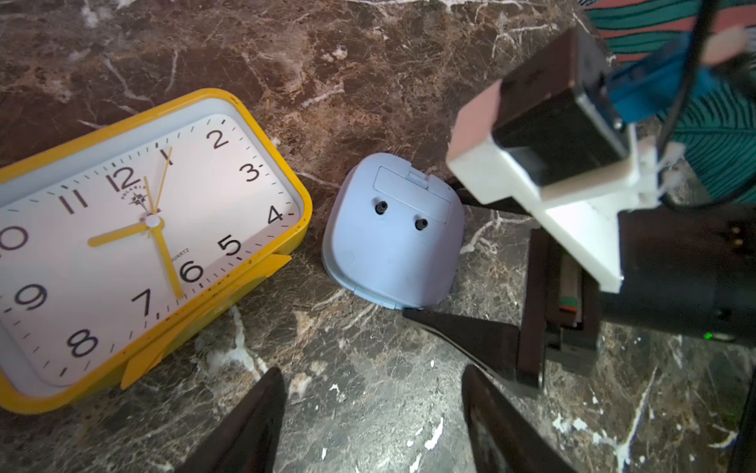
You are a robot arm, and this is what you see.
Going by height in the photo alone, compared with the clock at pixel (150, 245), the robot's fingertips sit lower.
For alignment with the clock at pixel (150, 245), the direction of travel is left.
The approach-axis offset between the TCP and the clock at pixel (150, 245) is 5.7 cm.
